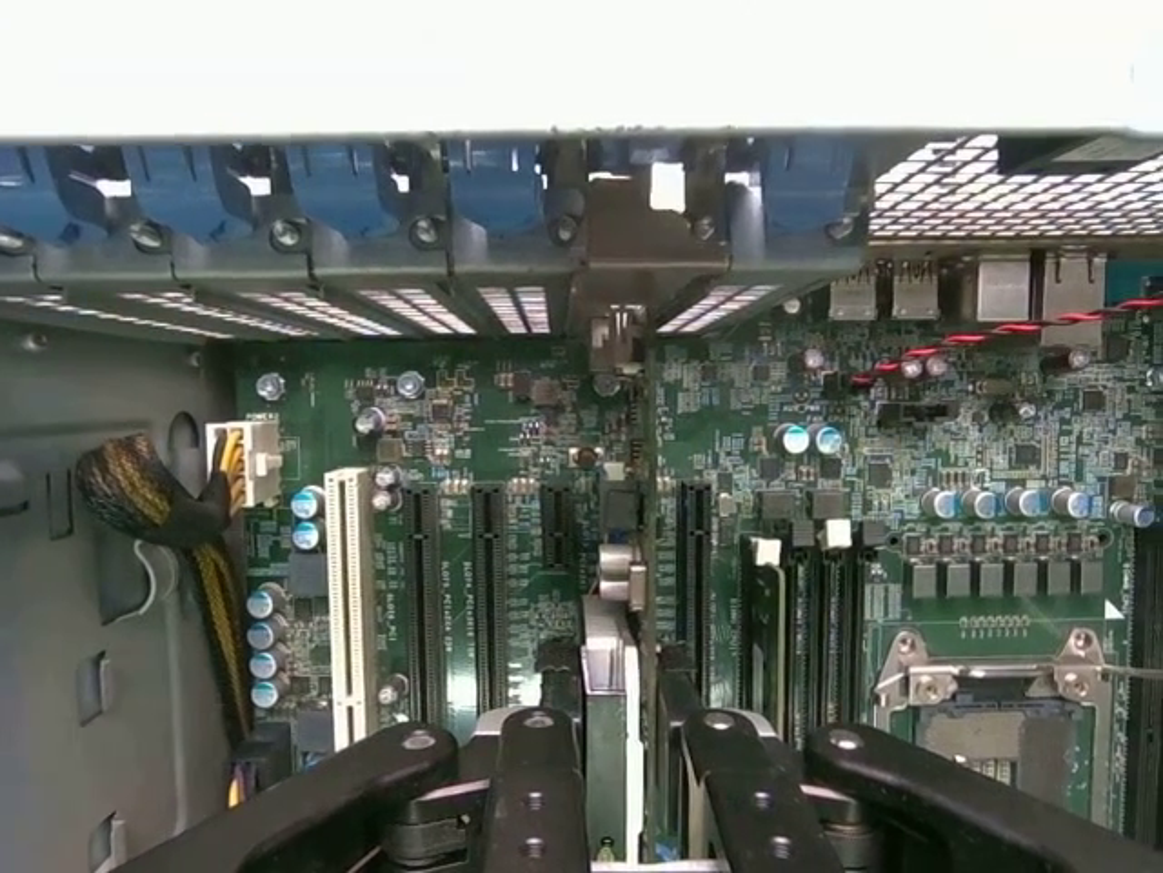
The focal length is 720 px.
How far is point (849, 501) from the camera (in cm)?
21.8
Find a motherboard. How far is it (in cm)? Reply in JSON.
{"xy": [894, 550], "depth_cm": 21.9}
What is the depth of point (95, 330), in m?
0.150
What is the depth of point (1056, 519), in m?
0.220
